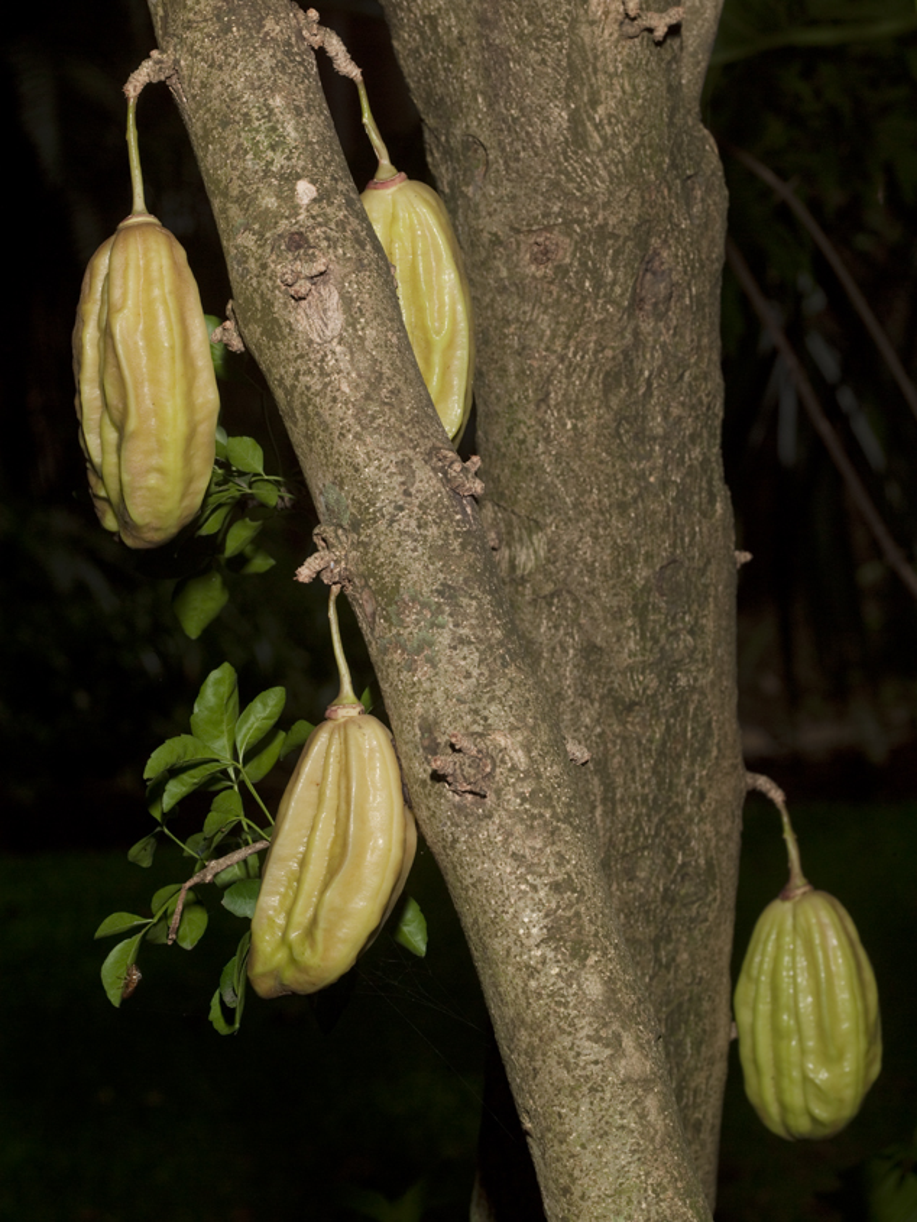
Prompt: How much is the distance from the leaf cluster at pixel <226, 825> to pixel <417, 444>?
Response: roughly 0.236 metres

Prompt: Distance of the green fruit at pixel <143, 381> relative to the fruit stem at pixel <340, 654>?
Response: roughly 0.144 metres

Prompt: What's the z-distance of the thin twig at pixel <210, 878> from the camera?
Response: roughly 0.704 metres

Prompt: Which sits further from the lens, pixel <417, 444> or the leaf cluster at pixel <226, 825>?
Response: the leaf cluster at pixel <226, 825>

Prompt: I need to know which is nearer the camera, the green leaf at pixel <232, 989> or the fruit stem at pixel <340, 654>.
Response: the fruit stem

